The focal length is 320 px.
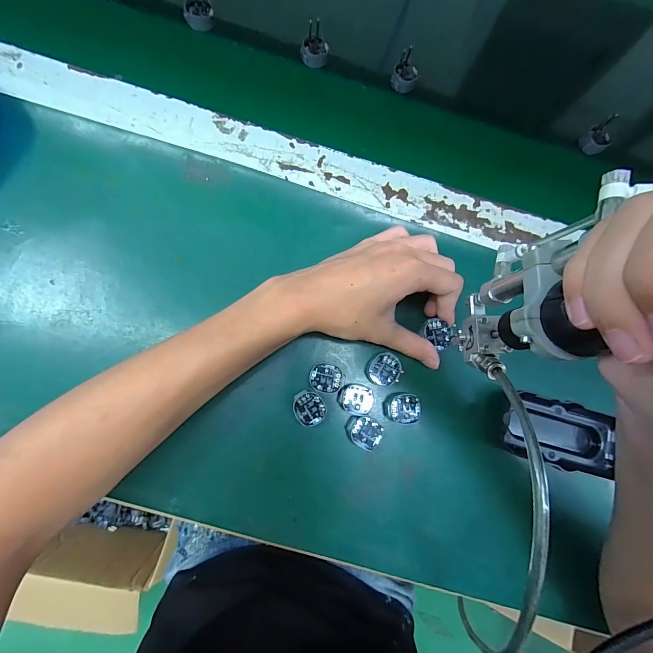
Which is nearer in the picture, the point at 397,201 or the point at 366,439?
the point at 366,439

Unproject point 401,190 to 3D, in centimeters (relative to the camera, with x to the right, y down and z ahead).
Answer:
(7.1, -12.9, 30.6)

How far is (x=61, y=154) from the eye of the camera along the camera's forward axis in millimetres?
283

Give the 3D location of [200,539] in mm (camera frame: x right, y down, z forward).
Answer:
(-167, 284, 429)

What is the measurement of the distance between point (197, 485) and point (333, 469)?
0.11 meters

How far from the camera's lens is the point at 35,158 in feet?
0.93

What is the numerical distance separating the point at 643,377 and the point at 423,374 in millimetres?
168

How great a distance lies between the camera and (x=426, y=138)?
0.36 meters

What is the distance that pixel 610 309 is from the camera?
0.319 feet

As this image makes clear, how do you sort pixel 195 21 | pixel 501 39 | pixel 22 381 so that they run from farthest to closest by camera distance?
pixel 501 39 → pixel 195 21 → pixel 22 381

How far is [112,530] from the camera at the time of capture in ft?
2.68

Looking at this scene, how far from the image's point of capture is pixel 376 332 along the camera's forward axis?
25.0 cm

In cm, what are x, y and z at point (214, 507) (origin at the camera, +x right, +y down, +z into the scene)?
(-8.7, 14.1, 25.2)

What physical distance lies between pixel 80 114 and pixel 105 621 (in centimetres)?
84.2

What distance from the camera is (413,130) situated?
36.3 cm

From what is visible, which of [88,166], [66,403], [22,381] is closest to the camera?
[66,403]

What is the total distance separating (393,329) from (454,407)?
92 mm

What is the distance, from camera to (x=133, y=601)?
0.65 m

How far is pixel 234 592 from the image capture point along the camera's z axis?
335mm

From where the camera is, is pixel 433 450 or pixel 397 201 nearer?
pixel 433 450

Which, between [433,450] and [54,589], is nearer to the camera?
[433,450]

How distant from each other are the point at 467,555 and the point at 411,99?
0.44 m

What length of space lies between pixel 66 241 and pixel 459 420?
0.37 meters
